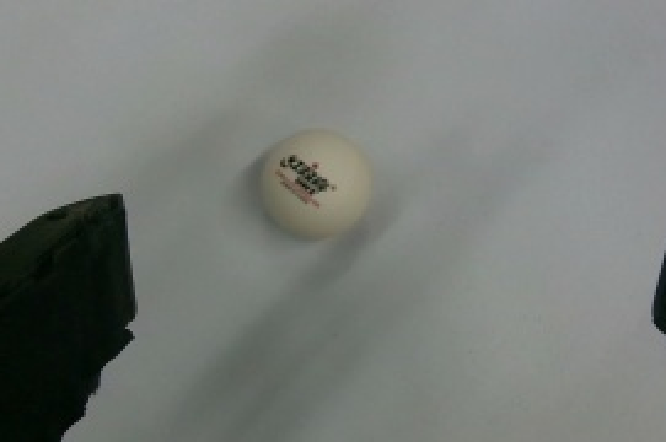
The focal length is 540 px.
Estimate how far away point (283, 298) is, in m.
0.204
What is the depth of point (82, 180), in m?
0.213
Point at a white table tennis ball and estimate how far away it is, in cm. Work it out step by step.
Position in the image: (315, 178)
Edge pixels: (261, 184), (369, 184)
Size in pixels = 369 - 261 = 108 px
True size ≈ 3.7 cm
Depth = focal length · true size / size in pixels = 540 · 3.7 / 108 = 18.5 cm
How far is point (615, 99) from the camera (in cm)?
23.1
